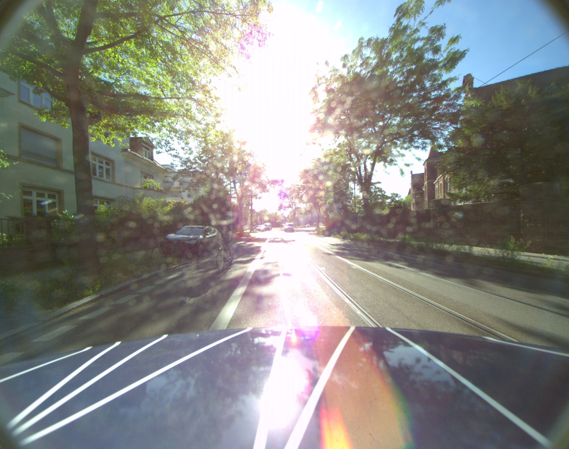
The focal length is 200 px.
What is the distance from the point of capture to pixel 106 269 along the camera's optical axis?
5.74 meters

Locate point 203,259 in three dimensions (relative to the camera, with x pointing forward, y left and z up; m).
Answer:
(10.49, 4.32, -1.72)

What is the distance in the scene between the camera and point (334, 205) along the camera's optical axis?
138 ft

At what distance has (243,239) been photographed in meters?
24.7

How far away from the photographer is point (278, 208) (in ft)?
242

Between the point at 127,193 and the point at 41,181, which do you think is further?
the point at 127,193

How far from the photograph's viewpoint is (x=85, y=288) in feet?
16.1

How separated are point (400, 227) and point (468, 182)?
7.00 metres

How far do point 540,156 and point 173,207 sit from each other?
93.6 ft

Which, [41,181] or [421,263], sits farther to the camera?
[41,181]

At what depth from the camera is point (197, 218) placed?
89.1ft

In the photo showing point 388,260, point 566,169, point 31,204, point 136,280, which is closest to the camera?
point 136,280

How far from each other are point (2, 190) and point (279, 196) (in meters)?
63.5

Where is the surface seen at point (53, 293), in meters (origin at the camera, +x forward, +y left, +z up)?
(4.43, 5.15, -1.48)

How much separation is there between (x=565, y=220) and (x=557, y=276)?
153 inches

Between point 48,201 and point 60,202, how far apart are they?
21.5 inches

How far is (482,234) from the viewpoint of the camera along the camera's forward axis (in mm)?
10059

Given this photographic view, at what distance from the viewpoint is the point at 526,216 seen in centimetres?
821

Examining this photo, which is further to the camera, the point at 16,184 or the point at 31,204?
the point at 31,204

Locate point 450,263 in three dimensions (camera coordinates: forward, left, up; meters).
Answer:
(7.81, -6.43, -1.45)

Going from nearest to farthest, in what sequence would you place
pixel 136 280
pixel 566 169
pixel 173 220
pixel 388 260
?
pixel 136 280 < pixel 388 260 < pixel 566 169 < pixel 173 220

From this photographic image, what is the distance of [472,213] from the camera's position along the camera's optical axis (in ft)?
34.8

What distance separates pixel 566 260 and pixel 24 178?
2426 cm
